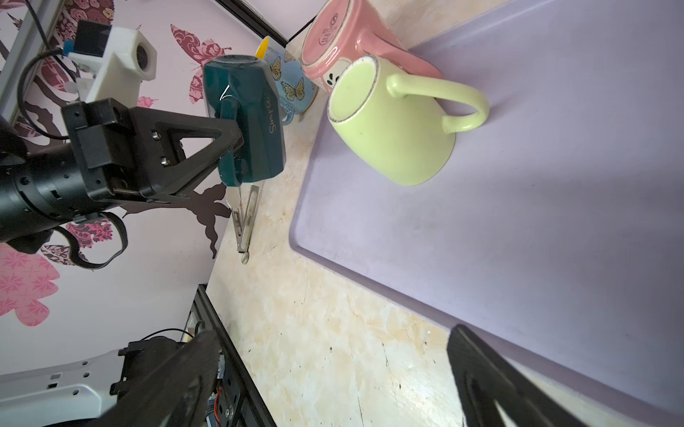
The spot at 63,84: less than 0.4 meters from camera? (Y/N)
N
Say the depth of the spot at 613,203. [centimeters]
Around 14.3 centimeters
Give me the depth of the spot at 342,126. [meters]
Around 0.198 meters
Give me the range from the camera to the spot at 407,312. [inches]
Around 8.6 inches
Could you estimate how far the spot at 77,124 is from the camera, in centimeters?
Around 16.7 centimeters
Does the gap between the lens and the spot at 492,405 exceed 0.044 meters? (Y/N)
Y
